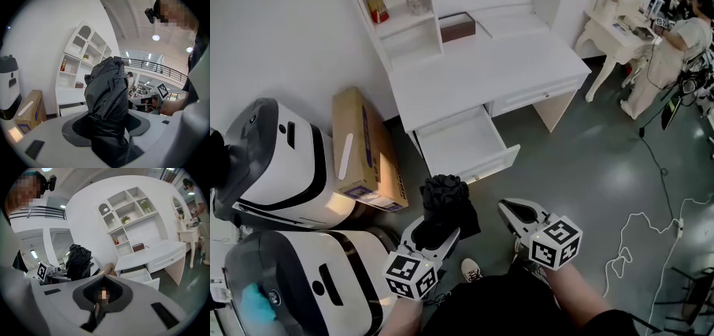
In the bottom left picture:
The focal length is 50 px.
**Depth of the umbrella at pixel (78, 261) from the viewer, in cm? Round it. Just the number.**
15

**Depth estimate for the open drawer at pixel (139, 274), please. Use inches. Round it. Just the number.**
21

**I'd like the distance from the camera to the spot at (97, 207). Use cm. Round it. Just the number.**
79

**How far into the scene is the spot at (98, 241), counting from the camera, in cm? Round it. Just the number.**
123

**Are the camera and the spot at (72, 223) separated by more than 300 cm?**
no

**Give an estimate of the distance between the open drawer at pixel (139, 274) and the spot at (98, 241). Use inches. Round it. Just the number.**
42

